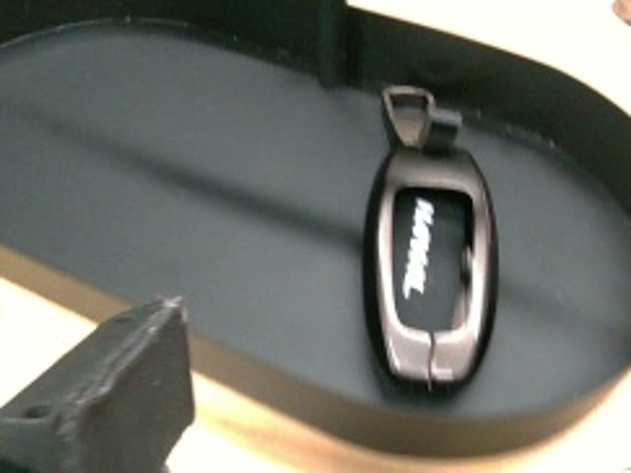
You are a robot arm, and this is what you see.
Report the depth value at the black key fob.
17.1 cm
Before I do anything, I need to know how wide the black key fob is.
4.0 cm
